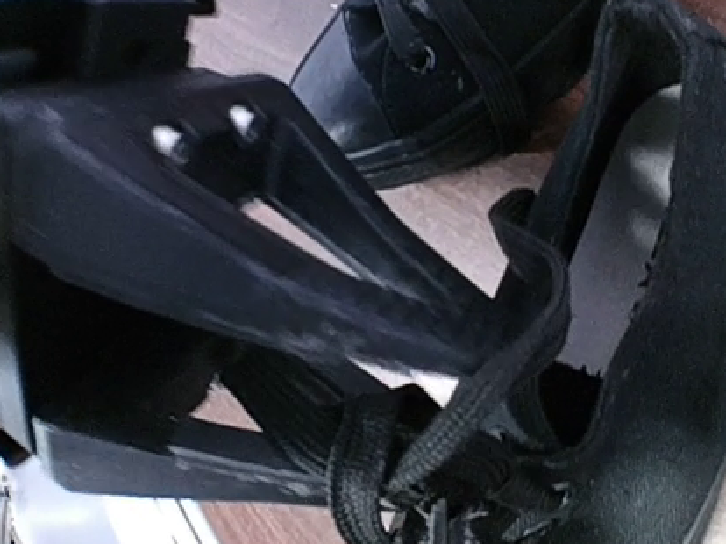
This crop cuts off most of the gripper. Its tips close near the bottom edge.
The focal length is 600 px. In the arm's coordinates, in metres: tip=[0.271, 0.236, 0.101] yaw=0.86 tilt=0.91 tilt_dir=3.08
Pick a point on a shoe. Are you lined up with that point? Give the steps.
Shoe: pixel (611, 516)
Where the gripper would land if lowered vertically: (447, 523)
Gap right in the picture: about 0.008 m
Gap up in the picture: about -0.011 m
Picture right, in the arm's axes = (cos(yaw), sin(yaw)) = (cos(0.86), sin(0.86)) = (0.652, 0.758)
Picture up, in the arm's axes = (-sin(yaw), cos(yaw)) = (-0.758, 0.652)
Move = gap right * picture right + gap up * picture up = 0.008 * (0.652, 0.758) + (-0.011) * (-0.758, 0.652) = (0.014, -0.001) m
New position = tip + move = (0.271, 0.236) + (0.014, -0.001) = (0.285, 0.235) m
Distance to move = sqrt(0.014^2 + (-0.001)^2) = 0.014 m
Lined up (within 0.02 m)? 0.014 < 0.02, so yes
